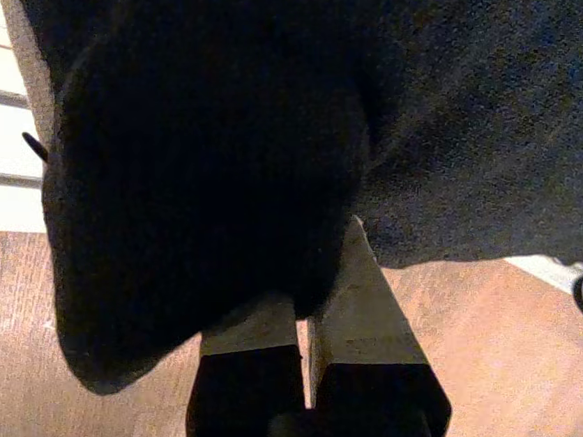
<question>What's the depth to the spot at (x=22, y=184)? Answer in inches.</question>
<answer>8.7 inches.</answer>
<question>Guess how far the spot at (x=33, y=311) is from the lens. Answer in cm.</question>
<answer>It's about 36.6 centimetres away.</answer>
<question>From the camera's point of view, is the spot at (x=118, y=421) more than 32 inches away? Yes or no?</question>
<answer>No.</answer>
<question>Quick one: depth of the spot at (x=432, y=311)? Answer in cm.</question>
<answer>Looks like 64.5 centimetres.</answer>
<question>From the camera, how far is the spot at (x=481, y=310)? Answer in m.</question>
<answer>That's 0.716 metres.</answer>
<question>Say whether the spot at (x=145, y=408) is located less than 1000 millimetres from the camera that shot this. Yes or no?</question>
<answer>Yes.</answer>
